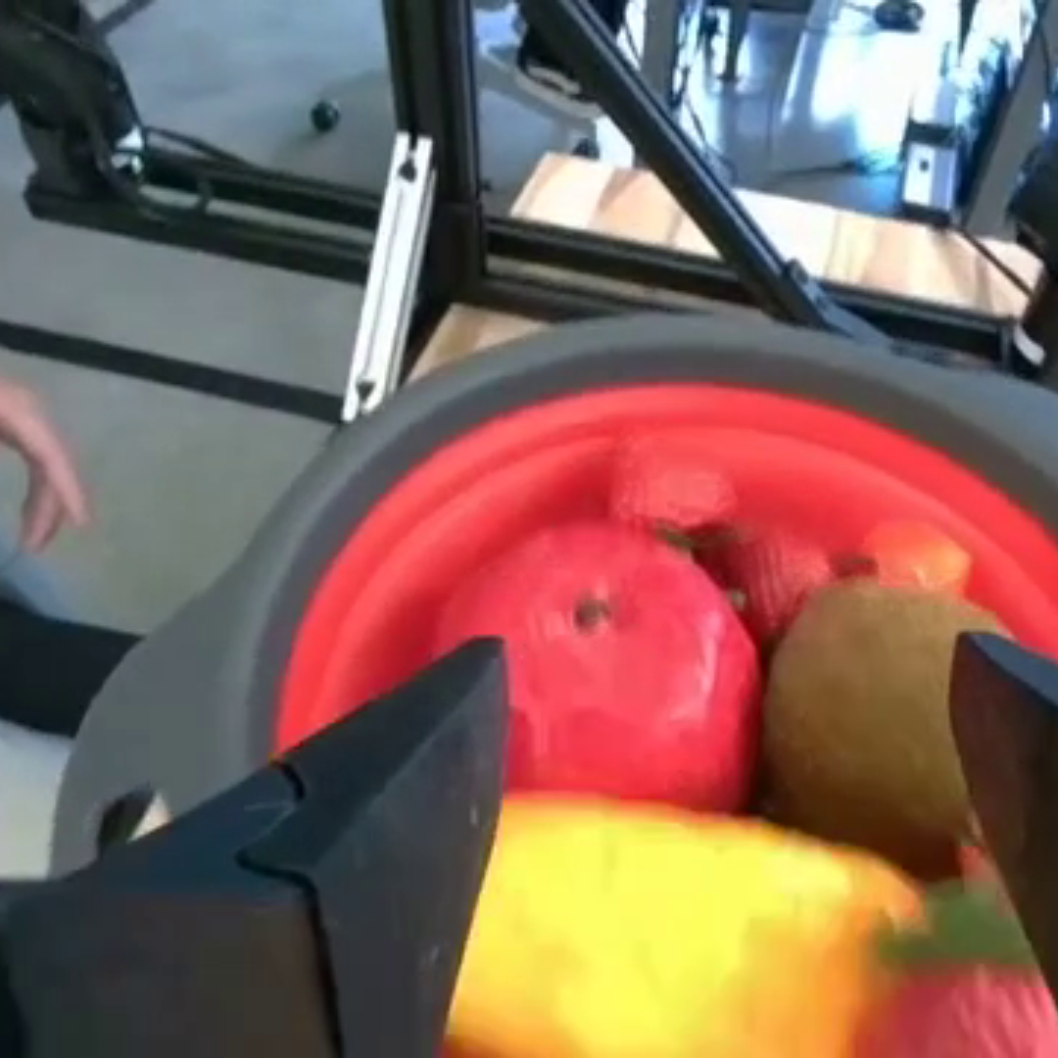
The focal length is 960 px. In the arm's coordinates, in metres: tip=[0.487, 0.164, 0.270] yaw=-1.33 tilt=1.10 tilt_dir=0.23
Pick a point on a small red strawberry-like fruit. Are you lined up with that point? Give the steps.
Small red strawberry-like fruit: pixel (671, 489)
Spot straight below the gripper: (719, 880)
Gap right in the picture ≈ -0.006 m
Gap up in the picture ≈ 0.103 m
Picture right, in the arm's axes = (cos(yaw), sin(yaw)) = (cos(-1.33), sin(-1.33)) = (0.238, -0.971)
Picture up, in the arm's axes = (-sin(yaw), cos(yaw)) = (0.971, 0.238)
Move = gap right × picture right + gap up × picture up = -0.006 × (0.238, -0.971) + 0.103 × (0.971, 0.238) = (0.099, 0.030) m
Target = tip + move = (0.487, 0.164) + (0.099, 0.030) = (0.586, 0.194) m
Distance to move = √(0.099² + 0.030²) = 0.103 m
Lined up (within 0.02 m)? 0.103 ≥ 0.02, so no
